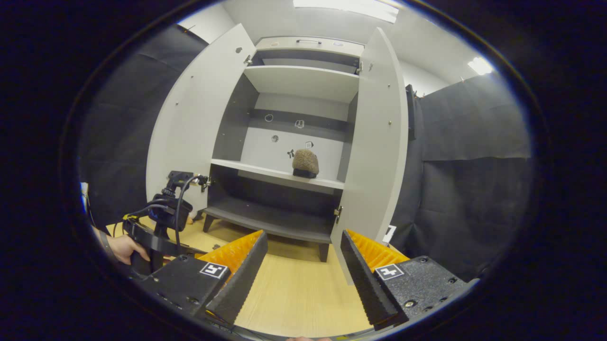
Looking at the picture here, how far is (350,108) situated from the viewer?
643 millimetres

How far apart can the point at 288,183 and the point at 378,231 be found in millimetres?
530

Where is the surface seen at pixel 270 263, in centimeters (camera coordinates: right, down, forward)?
(-10.9, 31.9, 39.5)

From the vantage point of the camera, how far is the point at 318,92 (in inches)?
24.07

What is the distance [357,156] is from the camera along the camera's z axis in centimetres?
36.2

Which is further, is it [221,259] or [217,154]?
[217,154]

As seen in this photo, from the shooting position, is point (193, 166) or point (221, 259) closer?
point (221, 259)

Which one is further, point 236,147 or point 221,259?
point 236,147

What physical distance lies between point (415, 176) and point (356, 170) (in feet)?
3.004

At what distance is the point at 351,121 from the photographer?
0.587m

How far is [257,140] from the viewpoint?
71.1 centimetres

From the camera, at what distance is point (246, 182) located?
0.691 metres

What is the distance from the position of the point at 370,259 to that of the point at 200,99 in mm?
513

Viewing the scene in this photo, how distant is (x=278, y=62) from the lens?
1.864 feet

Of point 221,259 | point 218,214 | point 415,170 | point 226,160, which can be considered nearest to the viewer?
point 221,259

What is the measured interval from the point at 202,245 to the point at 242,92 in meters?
0.694

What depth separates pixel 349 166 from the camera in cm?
41.3

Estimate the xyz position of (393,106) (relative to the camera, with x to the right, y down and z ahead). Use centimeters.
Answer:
(14.6, -12.5, 19.4)

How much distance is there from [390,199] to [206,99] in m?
0.524

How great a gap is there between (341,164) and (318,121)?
0.258 m

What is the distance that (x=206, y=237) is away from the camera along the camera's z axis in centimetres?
42.8

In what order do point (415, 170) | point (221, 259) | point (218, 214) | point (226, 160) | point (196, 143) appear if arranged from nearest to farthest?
point (221, 259)
point (196, 143)
point (218, 214)
point (226, 160)
point (415, 170)

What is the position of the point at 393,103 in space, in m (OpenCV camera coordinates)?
(0.149, -0.133, 0.196)
